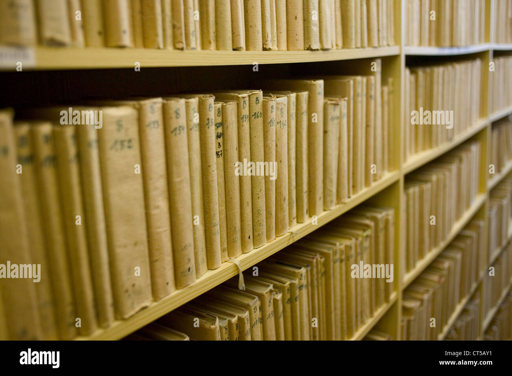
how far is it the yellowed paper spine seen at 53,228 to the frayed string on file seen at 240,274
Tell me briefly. It comes to 354 mm.
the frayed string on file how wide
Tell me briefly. About 7 mm, judging by the image.
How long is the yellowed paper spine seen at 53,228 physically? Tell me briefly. That's around 296 mm.
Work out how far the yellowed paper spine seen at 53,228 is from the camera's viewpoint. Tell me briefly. That's 920 mm.
